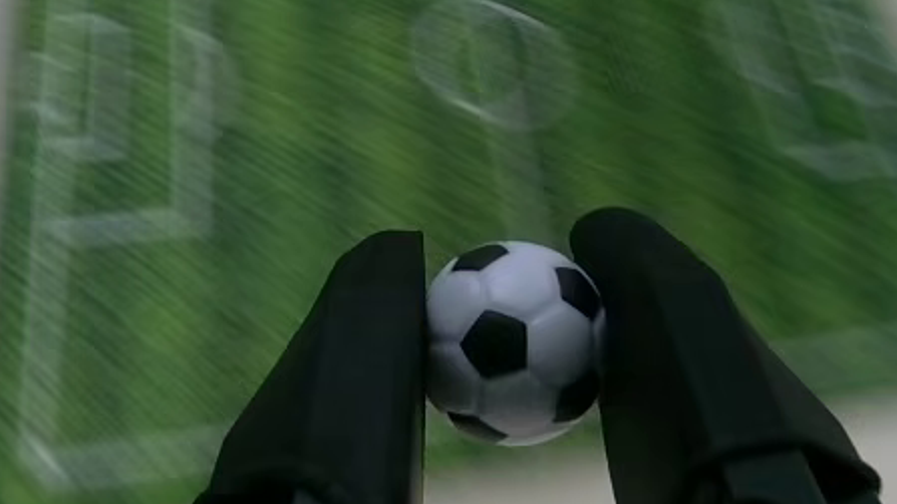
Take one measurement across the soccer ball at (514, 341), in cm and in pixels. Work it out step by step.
Actual size: about 2.2 cm
Edges: (512, 444), (517, 242)
Size in pixels = sqrt((517 - 512)^2 + (444 - 242)^2) = 202 px
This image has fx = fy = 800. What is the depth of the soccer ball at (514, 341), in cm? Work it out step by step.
Distance from the camera = focal length * actual size / size in pixels = 800 * 2.2 / 202 = 8.7 cm
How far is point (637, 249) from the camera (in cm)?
8.3
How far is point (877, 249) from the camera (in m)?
0.21
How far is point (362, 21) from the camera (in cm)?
21.7
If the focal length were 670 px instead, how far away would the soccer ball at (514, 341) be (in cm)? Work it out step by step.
Distance from the camera = focal length * actual size / size in pixels = 670 * 2.2 / 202 = 7.3 cm
